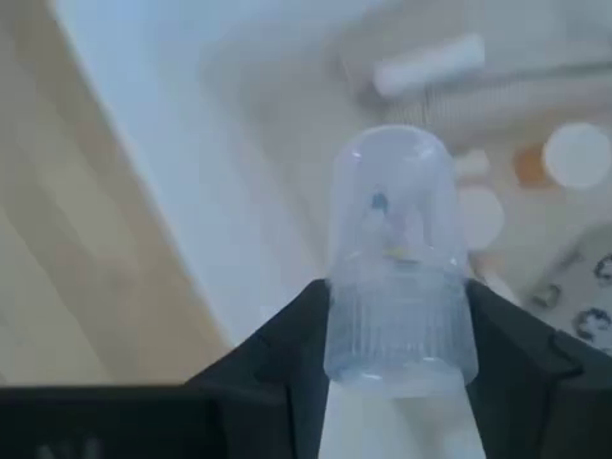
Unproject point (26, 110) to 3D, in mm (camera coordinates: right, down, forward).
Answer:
(-251, -108, 391)

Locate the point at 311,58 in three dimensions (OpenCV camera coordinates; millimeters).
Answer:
(5, -147, 354)

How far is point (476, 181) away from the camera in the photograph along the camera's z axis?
0.334 m

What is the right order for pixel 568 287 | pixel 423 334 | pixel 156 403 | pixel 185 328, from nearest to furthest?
pixel 156 403 → pixel 423 334 → pixel 568 287 → pixel 185 328

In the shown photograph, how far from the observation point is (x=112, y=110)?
381 mm

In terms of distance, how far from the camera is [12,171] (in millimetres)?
397

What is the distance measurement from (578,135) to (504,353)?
0.821 ft

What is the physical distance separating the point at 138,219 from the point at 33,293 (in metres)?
0.123

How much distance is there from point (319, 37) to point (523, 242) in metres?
0.248

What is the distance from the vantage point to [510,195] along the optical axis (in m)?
0.337

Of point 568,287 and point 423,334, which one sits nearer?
point 423,334

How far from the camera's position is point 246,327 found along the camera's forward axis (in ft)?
1.232

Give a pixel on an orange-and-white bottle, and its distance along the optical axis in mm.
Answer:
(565,158), 254 mm

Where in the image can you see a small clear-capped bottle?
(392,260)

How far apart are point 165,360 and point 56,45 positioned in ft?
0.979

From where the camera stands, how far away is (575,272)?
0.325 m

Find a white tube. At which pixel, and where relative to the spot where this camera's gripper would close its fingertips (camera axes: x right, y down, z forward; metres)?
[430, 66], offset (0.072, -0.138, 0.187)

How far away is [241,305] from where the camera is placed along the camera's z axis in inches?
14.77

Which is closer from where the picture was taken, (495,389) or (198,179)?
(495,389)

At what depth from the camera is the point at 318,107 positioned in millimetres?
354
